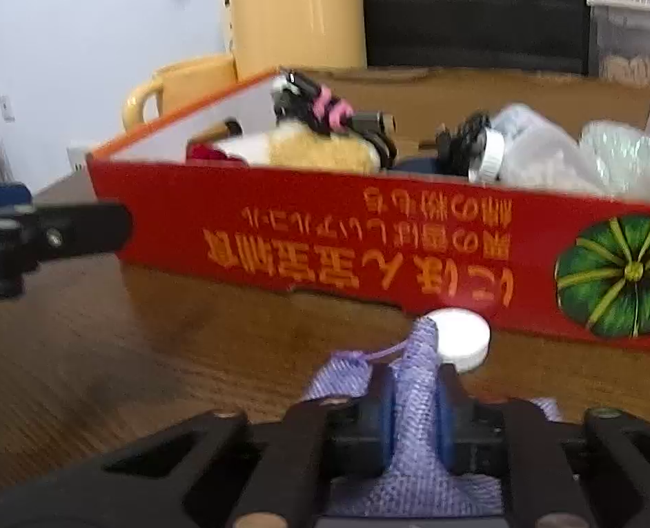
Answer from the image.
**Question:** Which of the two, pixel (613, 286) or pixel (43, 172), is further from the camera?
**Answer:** Pixel (43, 172).

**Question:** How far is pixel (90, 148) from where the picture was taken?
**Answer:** 119.3 centimetres.

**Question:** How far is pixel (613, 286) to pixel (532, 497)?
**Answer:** 14.6 centimetres.

